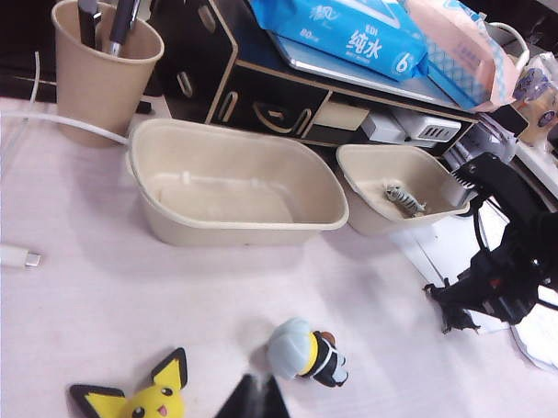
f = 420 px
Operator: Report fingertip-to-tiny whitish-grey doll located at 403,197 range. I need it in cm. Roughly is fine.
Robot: 43
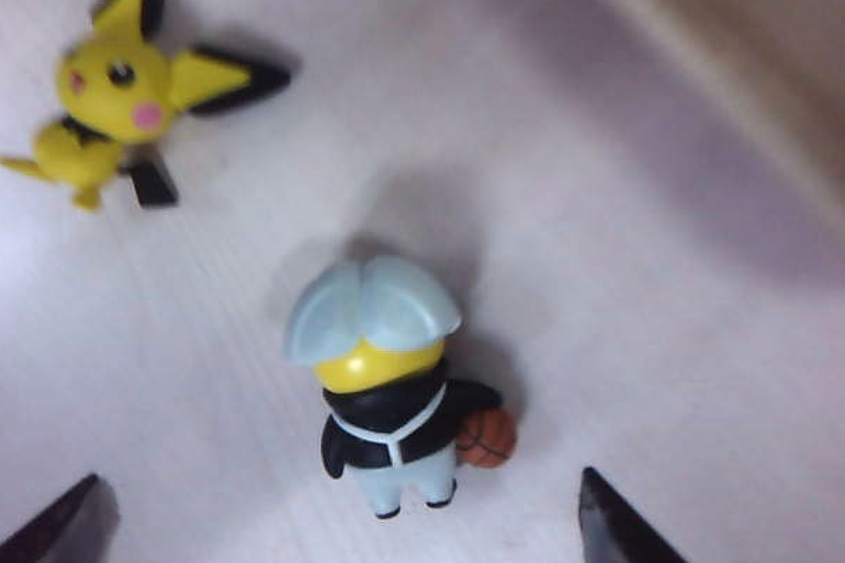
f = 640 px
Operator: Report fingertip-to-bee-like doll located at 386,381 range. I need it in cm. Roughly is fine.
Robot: 5
